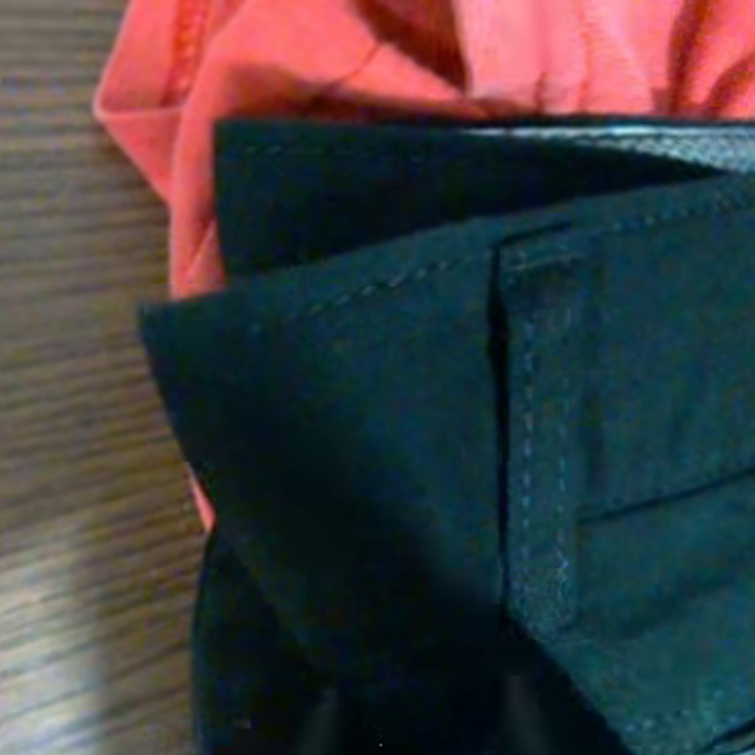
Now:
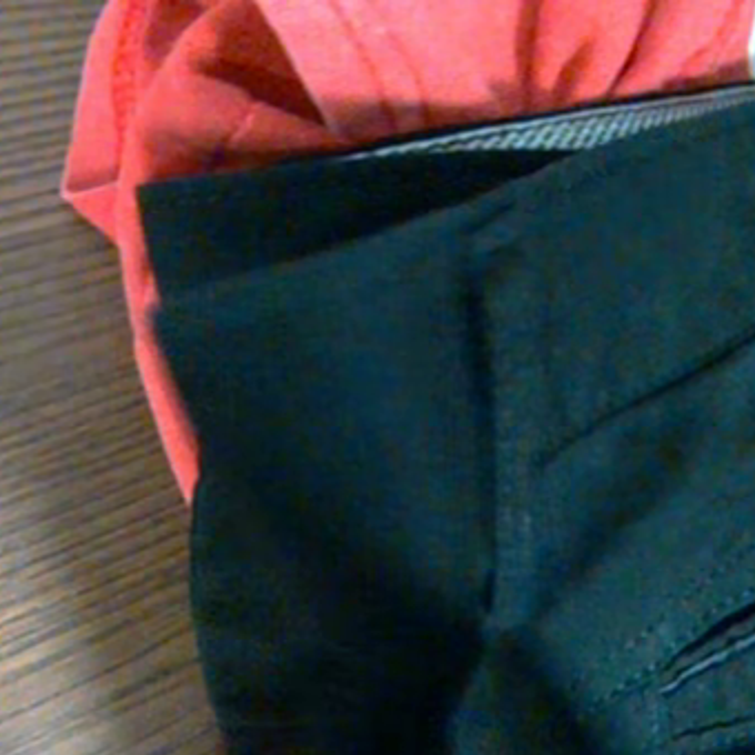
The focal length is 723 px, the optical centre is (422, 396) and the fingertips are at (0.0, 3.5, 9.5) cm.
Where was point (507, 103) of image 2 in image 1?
[657, 102]
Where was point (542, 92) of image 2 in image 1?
[694, 98]
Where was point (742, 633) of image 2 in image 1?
out of view
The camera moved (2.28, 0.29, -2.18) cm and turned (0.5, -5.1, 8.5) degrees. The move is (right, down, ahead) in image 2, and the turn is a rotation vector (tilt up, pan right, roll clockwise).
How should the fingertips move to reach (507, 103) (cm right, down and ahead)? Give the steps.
In image 1: (657, 102)
Lens distortion: small
Without the rotation = (657, 102) rotated by (-0.5, 5.1, -8.5) degrees = (682, 63)
Parallax in x = 682 − 507 = 175 px
Pixels from centre = 682 − 422 = 260 px
Depth = (focal length × move right − pixels from centre × move ahead) ÷ parallax = (723 × 2.28 − 260 × (-2.18)) ÷ 175 = (1648.44 − (-566.8)) ÷ 175 = 2215.24 ÷ 175 = 12.7 cm
Right of the camera = (x − centre x) × depth ÷ focal length = (507 − 422) × 12.7 ÷ 723 = 1.5 cm
Down from the camera = (y − centre y) × depth ÷ focal length = (103 − 396) × 12.7 ÷ 723 = -5.1 cm
From the fingertips = (right, down, depth) − fingertips = (1.5, -5.1, 12.7) − (0.0, 3.5, 9.5) = (1.5, -8.6, 3.2) cm
Would the fingertips close on that exact spot? no
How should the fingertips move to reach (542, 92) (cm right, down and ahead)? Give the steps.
In image 1: (694, 98)
Lens distortion: small
Without the rotation = (694, 98) rotated by (-0.5, 5.1, -8.5) degrees = (720, 52)
Parallax in x = 720 − 542 = 178 px
Pixels from centre = 720 − 422 = 298 px
Depth = (focal length × move right − pixels from centre × move ahead) ÷ parallax = (723 × 2.28 − 298 × (-2.18)) ÷ 178 = (1648.44 − (-649.64)) ÷ 178 = 2298.08 ÷ 178 = 12.9 cm
Right of the camera = (x − centre x) × depth ÷ focal length = (542 − 422) × 12.9 ÷ 723 = 2.1 cm
Down from the camera = (y − centre y) × depth ÷ focal length = (92 − 396) × 12.9 ÷ 723 = -5.4 cm
From the fingertips = (right, down, depth) − fingertips = (2.1, -5.4, 12.9) − (0.0, 3.5, 9.5) = (2.1, -8.9, 3.4) cm
Would the fingertips close on that exact spot? no
